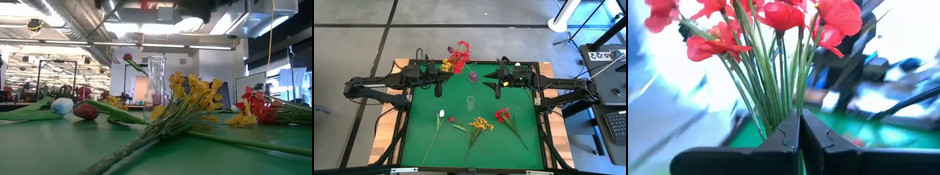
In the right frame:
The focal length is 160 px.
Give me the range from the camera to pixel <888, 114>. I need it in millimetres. 743mm
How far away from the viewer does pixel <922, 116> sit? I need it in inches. 27.2in
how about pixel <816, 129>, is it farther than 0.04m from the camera yes
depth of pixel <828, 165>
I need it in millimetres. 51mm
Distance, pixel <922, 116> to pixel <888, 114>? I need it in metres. 0.129m
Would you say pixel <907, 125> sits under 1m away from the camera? yes
